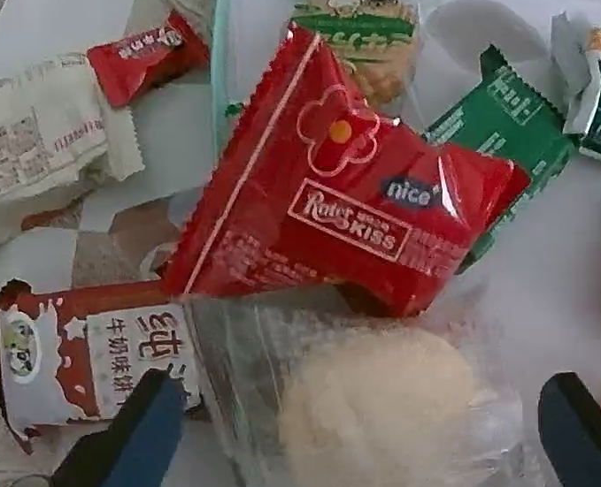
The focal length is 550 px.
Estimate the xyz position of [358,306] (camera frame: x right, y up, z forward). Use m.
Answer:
(0.015, -0.016, 0.140)

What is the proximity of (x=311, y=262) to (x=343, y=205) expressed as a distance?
16 mm

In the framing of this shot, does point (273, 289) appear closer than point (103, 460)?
No

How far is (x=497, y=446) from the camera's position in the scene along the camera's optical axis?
0.133m

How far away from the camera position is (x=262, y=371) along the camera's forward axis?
0.141 metres

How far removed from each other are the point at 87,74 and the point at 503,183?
14.9 centimetres

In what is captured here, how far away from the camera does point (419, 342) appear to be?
139 mm

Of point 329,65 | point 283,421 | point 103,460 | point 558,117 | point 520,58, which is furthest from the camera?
point 520,58

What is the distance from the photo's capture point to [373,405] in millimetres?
132

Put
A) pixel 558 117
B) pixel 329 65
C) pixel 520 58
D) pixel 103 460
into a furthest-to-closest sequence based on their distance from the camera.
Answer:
pixel 520 58
pixel 558 117
pixel 329 65
pixel 103 460

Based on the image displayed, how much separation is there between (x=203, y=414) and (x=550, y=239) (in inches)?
5.64

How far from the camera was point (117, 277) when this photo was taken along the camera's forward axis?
18.2 centimetres

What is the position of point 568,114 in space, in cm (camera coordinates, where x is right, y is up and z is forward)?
(9.8, 4.8, 17.9)

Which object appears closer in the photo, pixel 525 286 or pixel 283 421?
pixel 283 421

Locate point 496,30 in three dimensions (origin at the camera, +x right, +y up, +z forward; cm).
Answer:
(8.6, 9.7, 22.0)

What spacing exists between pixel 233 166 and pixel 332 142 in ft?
0.082

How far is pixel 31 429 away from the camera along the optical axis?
14.9 cm

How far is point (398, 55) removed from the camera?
17.2 centimetres

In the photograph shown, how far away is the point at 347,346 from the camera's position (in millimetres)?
137

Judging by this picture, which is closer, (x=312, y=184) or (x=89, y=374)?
(x=312, y=184)

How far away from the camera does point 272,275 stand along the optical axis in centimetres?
13.3

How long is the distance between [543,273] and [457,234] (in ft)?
0.268

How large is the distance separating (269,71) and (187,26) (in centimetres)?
9.8
